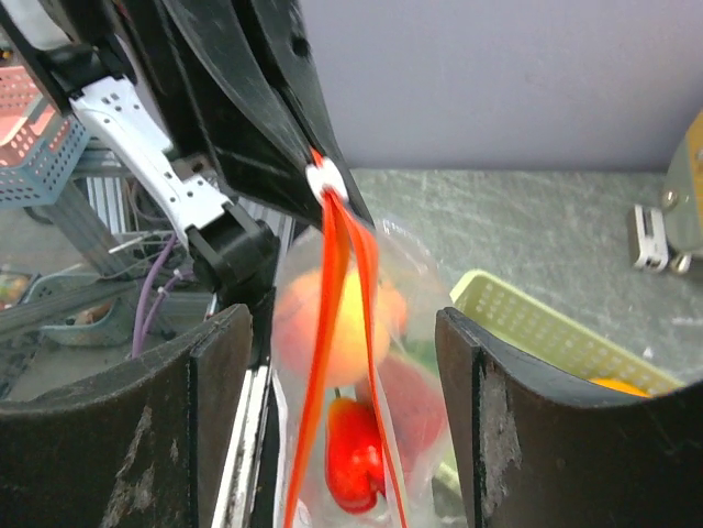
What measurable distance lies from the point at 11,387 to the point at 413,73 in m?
1.510

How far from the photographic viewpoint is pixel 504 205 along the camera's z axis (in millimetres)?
669

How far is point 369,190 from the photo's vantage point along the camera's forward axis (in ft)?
2.270

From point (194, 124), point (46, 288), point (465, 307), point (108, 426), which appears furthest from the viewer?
point (46, 288)

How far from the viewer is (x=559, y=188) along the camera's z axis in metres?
0.690

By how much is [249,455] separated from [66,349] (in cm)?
127.3

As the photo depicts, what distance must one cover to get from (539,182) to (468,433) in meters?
0.675

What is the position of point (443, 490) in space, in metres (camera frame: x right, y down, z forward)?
(0.085, 0.232, 0.435)

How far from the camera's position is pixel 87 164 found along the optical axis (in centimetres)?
74.6

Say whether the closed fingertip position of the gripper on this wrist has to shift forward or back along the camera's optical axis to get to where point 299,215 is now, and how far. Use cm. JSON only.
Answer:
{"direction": "forward", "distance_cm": 4.4}

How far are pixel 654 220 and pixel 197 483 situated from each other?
0.697m

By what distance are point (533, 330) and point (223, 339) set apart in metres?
0.447

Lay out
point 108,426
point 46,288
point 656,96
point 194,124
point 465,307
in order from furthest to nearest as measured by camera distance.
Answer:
point 46,288 > point 656,96 > point 465,307 > point 194,124 > point 108,426

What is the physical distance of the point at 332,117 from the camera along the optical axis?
677 millimetres

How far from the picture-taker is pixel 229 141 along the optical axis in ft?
0.622

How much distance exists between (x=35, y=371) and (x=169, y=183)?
130.9cm

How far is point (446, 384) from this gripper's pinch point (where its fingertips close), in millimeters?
41

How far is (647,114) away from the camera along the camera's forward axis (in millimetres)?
660

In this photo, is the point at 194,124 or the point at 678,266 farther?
the point at 678,266

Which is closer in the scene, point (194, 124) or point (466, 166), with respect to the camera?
point (194, 124)

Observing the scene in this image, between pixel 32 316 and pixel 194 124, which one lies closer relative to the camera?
pixel 194 124

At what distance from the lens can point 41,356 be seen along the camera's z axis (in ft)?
4.563

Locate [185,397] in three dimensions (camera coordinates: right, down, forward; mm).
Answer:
(-38, 29, 92)

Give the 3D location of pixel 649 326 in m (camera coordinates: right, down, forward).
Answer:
(0.368, 0.083, 0.543)

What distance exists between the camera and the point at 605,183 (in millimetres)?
697

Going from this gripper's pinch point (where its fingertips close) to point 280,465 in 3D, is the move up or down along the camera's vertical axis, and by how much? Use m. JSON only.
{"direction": "down", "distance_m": 0.197}

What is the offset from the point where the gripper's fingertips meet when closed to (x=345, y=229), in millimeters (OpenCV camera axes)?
(-2, -29, 12)
